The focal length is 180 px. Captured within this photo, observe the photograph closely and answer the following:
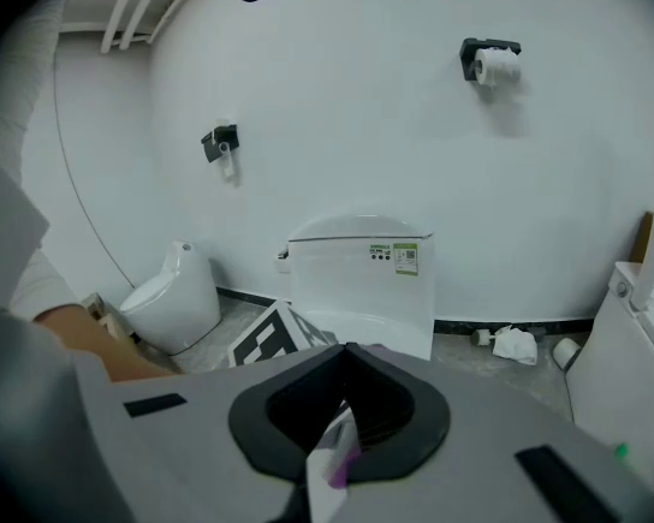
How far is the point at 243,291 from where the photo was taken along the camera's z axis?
4.332 ft

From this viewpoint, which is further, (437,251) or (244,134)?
(244,134)

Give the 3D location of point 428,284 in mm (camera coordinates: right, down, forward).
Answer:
(209, 49, 338)

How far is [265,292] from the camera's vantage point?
3.901ft

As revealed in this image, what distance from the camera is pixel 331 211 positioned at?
2.301 feet

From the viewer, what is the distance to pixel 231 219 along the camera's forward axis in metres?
1.002

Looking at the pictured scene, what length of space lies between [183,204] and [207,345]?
3.433 feet

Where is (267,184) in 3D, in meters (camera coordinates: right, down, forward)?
(-0.276, -0.348, 0.778)

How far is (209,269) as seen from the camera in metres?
1.125

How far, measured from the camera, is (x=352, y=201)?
0.643m

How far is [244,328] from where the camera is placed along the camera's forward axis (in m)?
1.088

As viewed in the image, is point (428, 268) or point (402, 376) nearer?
point (402, 376)

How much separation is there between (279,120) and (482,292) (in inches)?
41.91

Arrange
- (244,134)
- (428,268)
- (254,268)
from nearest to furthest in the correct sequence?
(428,268) → (244,134) → (254,268)

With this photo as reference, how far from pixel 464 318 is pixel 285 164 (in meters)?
1.012

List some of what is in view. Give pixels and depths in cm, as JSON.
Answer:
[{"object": "tank", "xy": [363, 265], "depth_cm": 40.8}]

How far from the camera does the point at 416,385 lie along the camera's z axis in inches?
2.30

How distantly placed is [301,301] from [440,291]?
0.547m
